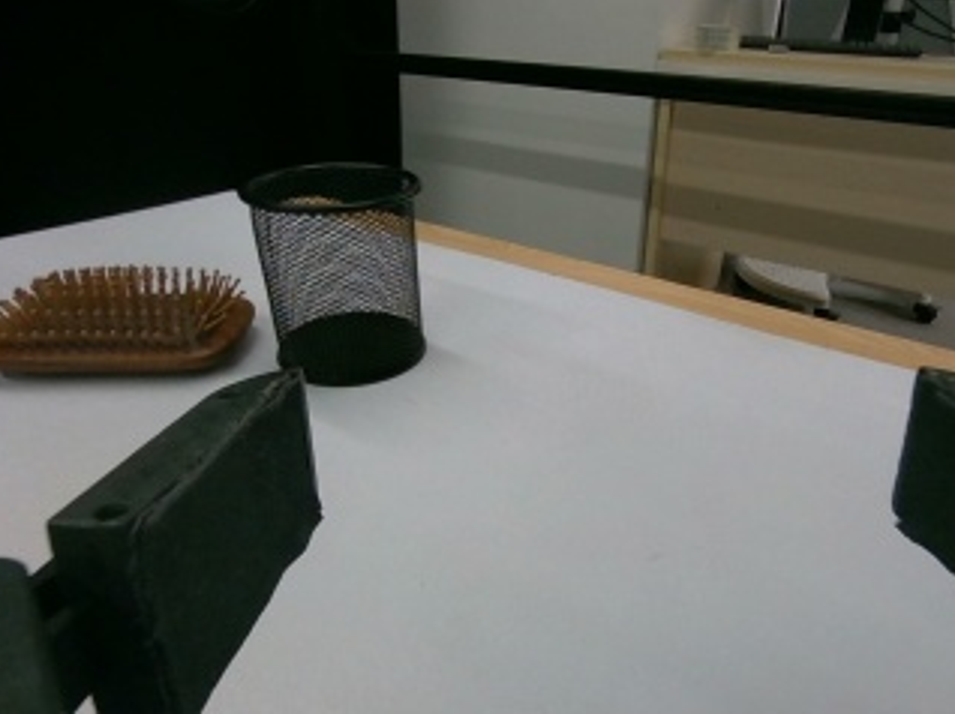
If something is placed just left of the hairbrush in the picture, is it on the side of the hairbrush that faces the cup? no
Which side of the hairbrush do I nudge, right or left, so it ends up farther from the middle of the image? right
Could the gripper sweep through the whole right half of the photo and hit the cup? no
